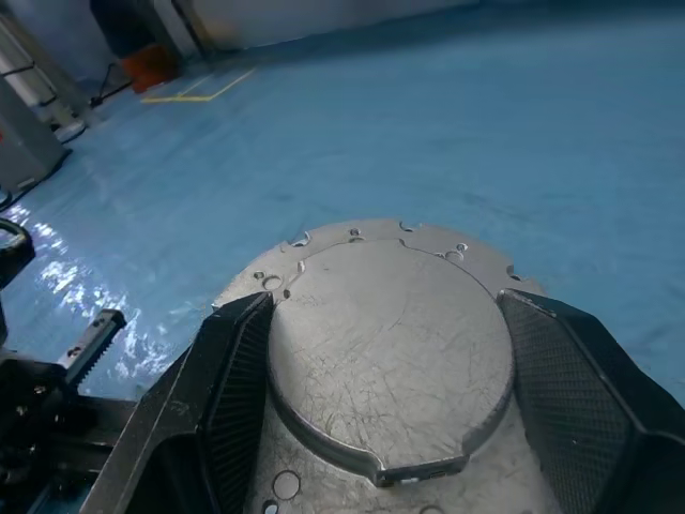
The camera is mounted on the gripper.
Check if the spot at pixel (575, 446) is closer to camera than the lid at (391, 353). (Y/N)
Y
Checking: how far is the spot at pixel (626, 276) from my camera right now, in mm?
177 mm
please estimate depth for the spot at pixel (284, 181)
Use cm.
37.0 cm
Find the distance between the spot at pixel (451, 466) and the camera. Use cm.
7.4 cm
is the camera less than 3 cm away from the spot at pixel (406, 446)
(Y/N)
N
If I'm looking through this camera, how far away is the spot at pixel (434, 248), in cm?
11.8 cm
